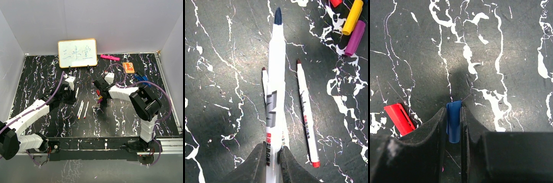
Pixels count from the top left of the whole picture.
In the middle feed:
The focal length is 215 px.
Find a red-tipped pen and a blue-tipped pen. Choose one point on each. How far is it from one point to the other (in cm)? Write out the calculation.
Red-tipped pen: pixel (305, 112), depth: about 25.8 cm
Blue-tipped pen: pixel (276, 71), depth: about 10.5 cm
Offset across the image: about 3.8 cm
Depth offset = 25.8 - 10.5 = 15.3 cm
Distance = sqrt(offset across the image^2 + depth offset^2) = sqrt(3.8^2 + 15.3^2) = 15.8 cm
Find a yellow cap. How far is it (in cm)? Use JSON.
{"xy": [352, 16], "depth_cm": 25.6}
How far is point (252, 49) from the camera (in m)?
0.24
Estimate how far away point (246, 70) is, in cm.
24.5
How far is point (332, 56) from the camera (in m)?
0.27
